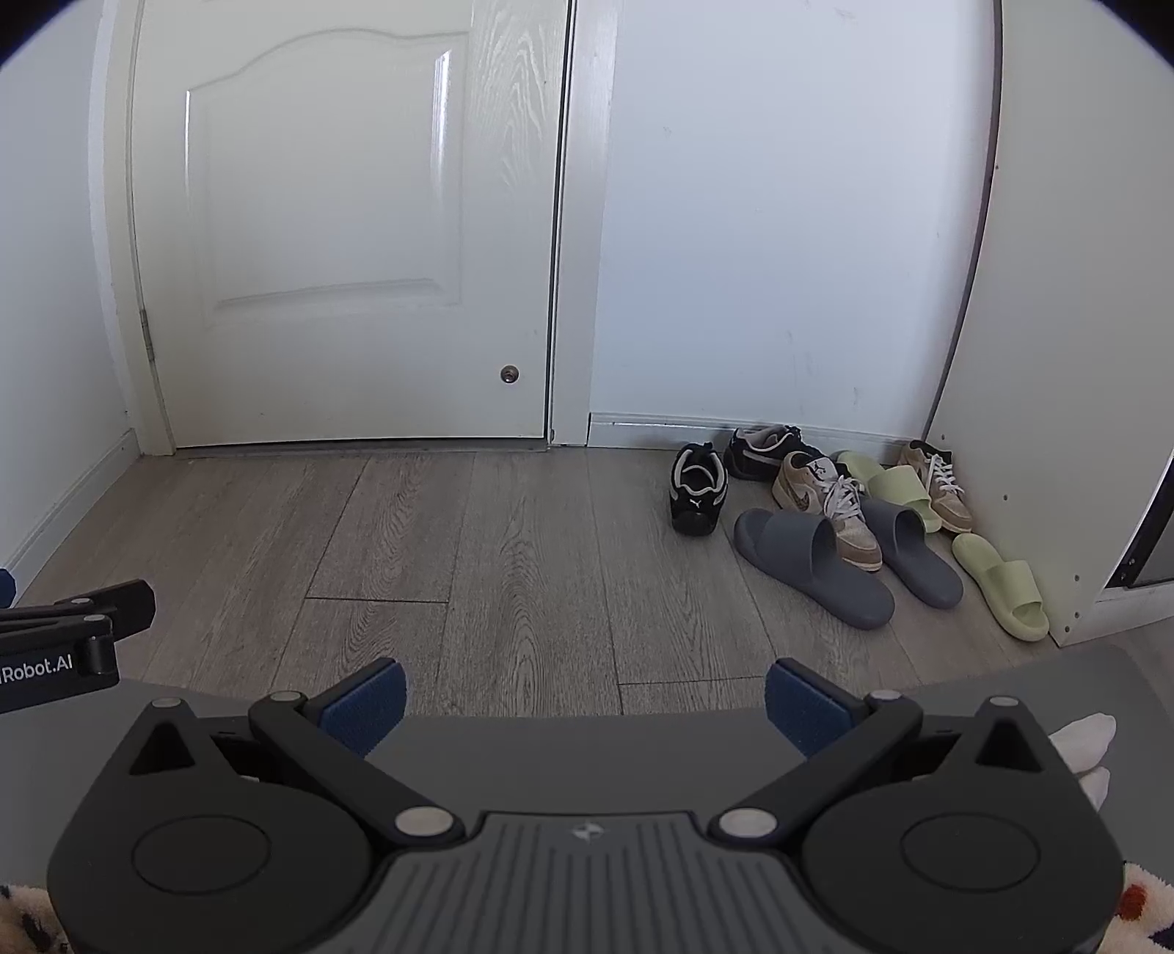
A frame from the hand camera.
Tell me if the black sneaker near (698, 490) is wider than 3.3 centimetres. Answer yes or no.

Yes

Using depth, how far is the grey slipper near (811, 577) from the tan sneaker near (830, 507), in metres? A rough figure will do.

Around 0.09 metres

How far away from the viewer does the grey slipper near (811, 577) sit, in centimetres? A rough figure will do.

Around 49 centimetres

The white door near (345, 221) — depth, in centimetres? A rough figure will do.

Around 50 centimetres

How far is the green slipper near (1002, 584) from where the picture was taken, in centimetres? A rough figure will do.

Around 48 centimetres

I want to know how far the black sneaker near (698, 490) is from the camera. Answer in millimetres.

Around 582 millimetres

